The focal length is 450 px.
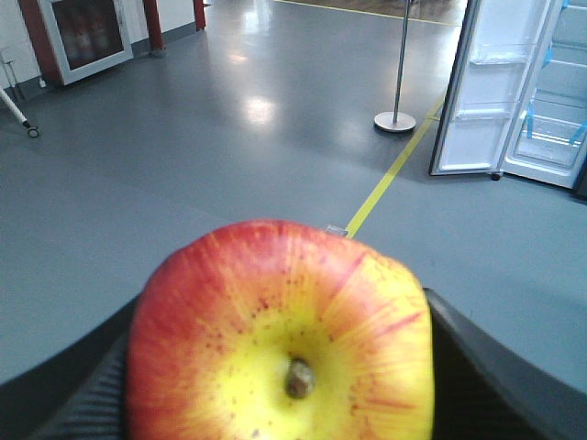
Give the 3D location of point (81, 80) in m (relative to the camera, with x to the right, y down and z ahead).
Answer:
(-1.651, -0.983, 3.580)

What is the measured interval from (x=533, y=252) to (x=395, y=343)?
215.4cm

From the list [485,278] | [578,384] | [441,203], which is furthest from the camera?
[441,203]

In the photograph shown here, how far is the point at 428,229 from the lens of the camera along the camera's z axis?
2096 mm

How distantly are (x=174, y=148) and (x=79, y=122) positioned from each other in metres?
0.771

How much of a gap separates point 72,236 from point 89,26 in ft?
6.544

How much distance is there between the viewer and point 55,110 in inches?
123.08

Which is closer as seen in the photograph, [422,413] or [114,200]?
[422,413]

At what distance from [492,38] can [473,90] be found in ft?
0.760

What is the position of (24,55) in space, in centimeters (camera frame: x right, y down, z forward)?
(-183.0, -102.8, 312.4)

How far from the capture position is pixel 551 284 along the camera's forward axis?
1817mm

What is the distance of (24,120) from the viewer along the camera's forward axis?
9.120 feet

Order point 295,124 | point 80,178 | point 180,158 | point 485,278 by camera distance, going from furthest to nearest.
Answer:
1. point 295,124
2. point 180,158
3. point 80,178
4. point 485,278

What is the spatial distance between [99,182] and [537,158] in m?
2.316

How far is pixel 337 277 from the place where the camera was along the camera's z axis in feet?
0.293

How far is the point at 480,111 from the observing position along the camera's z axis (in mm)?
2167

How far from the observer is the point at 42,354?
5.046ft

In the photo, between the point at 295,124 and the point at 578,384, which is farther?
the point at 295,124

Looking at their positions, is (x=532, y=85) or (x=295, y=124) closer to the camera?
(x=532, y=85)

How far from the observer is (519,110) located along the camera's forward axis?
86.63 inches

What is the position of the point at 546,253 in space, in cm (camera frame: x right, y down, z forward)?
(109.7, 20.9, 196.8)

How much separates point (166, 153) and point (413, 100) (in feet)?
5.979

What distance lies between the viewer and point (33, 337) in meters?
1.598
